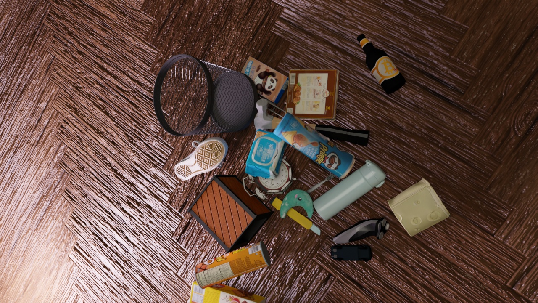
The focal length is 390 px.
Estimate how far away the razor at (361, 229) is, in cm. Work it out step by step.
Edges: (334, 236), (388, 229)
Actual span parallel to the image plane ≈ 14.6 cm
Span in the image = √((388 - 334)² + (236 - 229)²) = 54 px
Distance from the camera = focal length × actual span / span in the image = 390 × 14.6 / 54 = 105.4 cm
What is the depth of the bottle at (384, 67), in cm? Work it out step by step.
Edges: (357, 35), (398, 89)
Actual span parallel to the image plane ≈ 18.3 cm
Span in the image = √((398 - 357)² + (89 - 35)²) = 68 px
Distance from the camera = focal length × actual span / span in the image = 390 × 18.3 / 68 = 105.0 cm
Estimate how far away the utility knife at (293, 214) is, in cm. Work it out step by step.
Edges: (272, 201), (320, 232)
Actual span parallel to the image plane ≈ 17.1 cm
Span in the image = √((320 - 272)² + (232 - 201)²) = 57 px
Distance from the camera = focal length × actual span / span in the image = 390 × 17.1 / 57 = 117.0 cm
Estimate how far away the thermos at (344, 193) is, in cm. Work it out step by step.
Edges: (319, 215), (380, 167)
Actual span parallel to the image plane ≈ 21.2 cm
Span in the image = √((380 - 319)² + (215 - 167)²) = 78 px
Distance from the camera = focal length × actual span / span in the image = 390 × 21.2 / 78 = 106.0 cm
